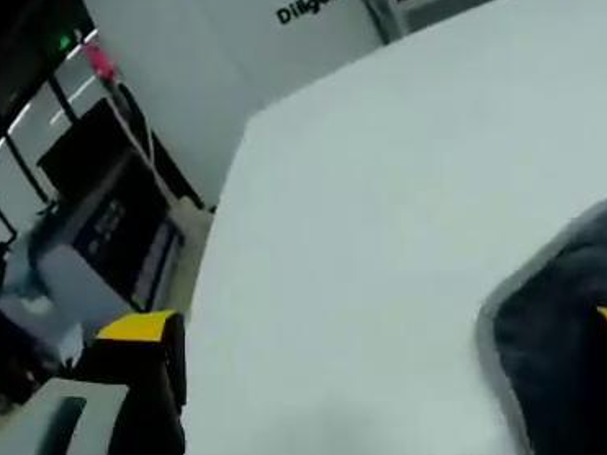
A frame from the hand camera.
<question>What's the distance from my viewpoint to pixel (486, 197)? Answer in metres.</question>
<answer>0.198 metres</answer>
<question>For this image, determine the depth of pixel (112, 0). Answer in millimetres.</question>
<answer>1700 millimetres</answer>
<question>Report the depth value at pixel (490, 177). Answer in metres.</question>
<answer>0.208 metres</answer>
